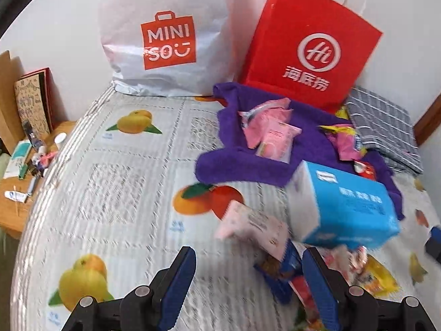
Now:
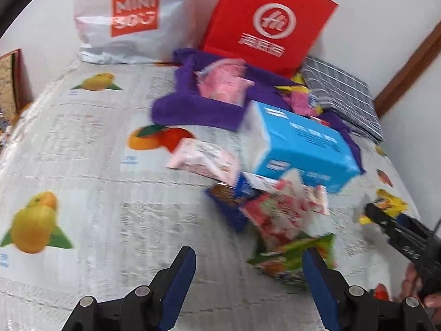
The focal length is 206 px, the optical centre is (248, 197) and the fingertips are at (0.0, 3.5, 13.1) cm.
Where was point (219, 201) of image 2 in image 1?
[267, 275]
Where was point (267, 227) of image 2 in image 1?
[310, 301]
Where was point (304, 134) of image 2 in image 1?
[353, 201]
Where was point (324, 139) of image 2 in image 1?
[370, 202]
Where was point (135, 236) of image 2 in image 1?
[187, 307]
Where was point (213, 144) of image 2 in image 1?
[261, 213]
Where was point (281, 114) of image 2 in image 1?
[331, 177]
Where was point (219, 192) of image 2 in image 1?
[267, 266]
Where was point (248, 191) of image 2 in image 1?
[295, 264]
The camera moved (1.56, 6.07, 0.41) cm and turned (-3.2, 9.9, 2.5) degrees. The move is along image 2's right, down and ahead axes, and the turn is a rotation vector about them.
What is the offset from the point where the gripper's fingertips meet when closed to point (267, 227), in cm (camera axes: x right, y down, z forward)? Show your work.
In image 1: (310, 301)
Lens distortion: too large to triangulate
Depth by eye: about 17.6 cm
Right of the camera = (x - centre x) * depth / focal length = (267 - 248) * 17.6 / 206 = 1.6 cm
Down from the camera = (y - centre y) * depth / focal length = (227 - 197) * 17.6 / 206 = 2.6 cm
From the fingertips = (right, down, depth) - fingertips = (1.6, 2.6, 17.6) - (0.0, 3.5, 13.1) = (1.6, -0.9, 4.5) cm
Between the fingers? no
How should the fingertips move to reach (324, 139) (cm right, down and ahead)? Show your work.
In image 1: (370, 202)
Lens distortion: too large to triangulate
Depth by eye: about 24.4 cm
Right of the camera: about 9.8 cm
Down from the camera: about -7.4 cm
From the fingertips = (right, down, depth) - fingertips = (9.8, -7.4, 24.4) - (0.0, 3.5, 13.1) = (9.8, -10.9, 11.3) cm
Between the fingers? no
